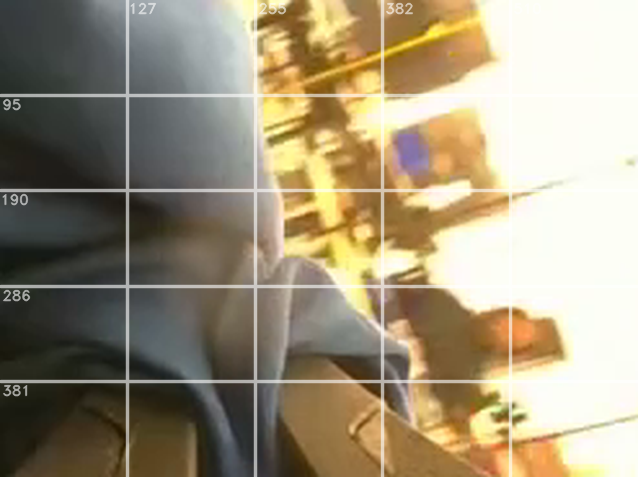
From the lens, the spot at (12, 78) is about 8.6 cm away.
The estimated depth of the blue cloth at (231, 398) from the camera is 8.4 cm.
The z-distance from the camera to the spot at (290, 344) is 9.0 cm.
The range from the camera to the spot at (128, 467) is 6.3 cm.
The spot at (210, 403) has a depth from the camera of 7.9 cm.
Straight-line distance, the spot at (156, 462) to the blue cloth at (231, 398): 2.0 cm.
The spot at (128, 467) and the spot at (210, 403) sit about 1.6 cm from each other.
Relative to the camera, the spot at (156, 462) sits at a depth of 6.4 cm.
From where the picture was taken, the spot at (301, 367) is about 8.7 cm away.
